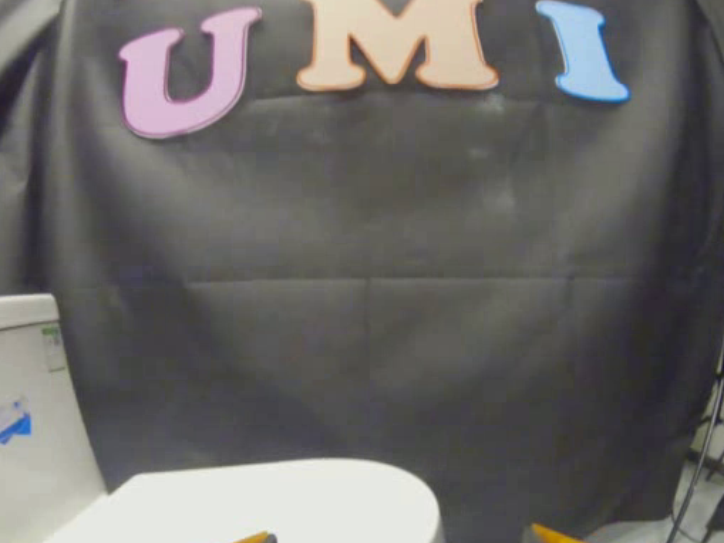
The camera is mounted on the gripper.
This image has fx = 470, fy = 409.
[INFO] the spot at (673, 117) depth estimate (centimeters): 76.8
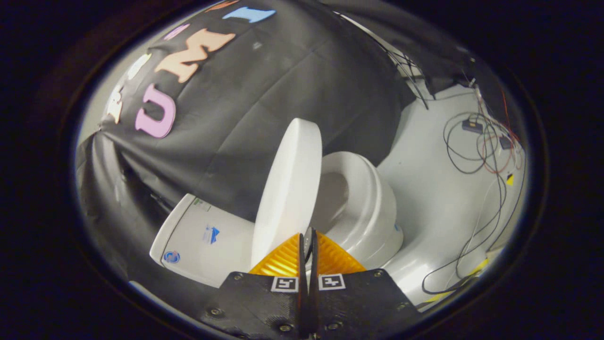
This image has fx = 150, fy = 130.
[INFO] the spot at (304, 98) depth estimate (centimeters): 55.4
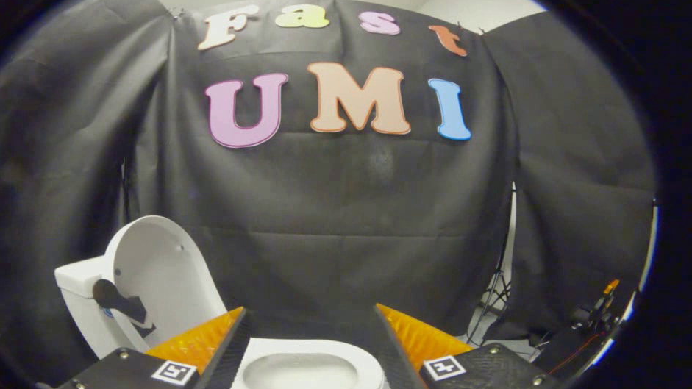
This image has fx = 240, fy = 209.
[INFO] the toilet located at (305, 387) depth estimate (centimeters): 36.2
